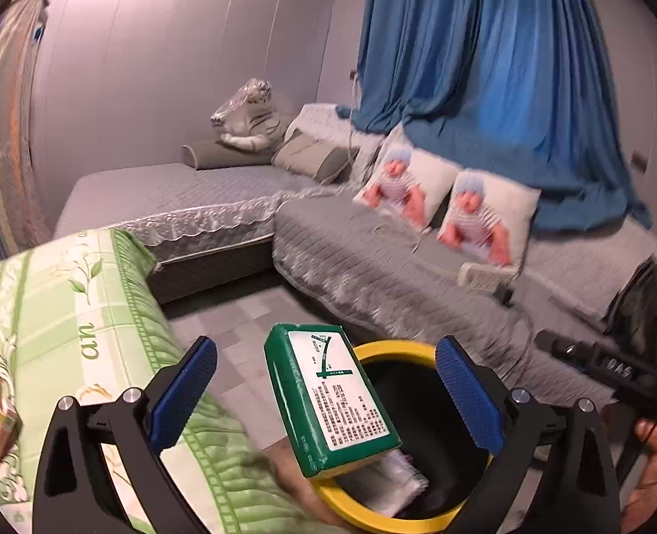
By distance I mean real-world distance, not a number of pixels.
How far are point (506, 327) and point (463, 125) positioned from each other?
117.3 centimetres

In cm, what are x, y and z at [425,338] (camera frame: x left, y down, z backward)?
(-28.2, 21.1, -74.4)

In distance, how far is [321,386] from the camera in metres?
0.230

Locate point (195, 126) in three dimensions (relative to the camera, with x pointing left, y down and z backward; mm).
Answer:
(915, -962, -1537)

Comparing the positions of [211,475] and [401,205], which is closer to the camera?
[211,475]

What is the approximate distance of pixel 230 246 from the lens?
104.4cm

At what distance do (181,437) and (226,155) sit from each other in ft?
5.554

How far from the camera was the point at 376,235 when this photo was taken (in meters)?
0.963

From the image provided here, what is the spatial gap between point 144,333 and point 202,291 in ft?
3.155

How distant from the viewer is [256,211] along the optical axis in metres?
1.079

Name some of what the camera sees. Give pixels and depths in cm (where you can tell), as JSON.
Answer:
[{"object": "green tissue pack", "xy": [328, 398], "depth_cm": 22.2}, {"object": "green floral cloth", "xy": [84, 327]}]

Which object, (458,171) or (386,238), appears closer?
(386,238)

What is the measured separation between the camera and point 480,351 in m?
0.621

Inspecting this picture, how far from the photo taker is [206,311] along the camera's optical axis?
1082mm

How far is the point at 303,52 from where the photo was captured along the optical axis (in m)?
1.771

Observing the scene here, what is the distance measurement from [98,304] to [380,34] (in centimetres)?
209.5

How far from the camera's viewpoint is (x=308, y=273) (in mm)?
1033

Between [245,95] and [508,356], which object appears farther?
[245,95]
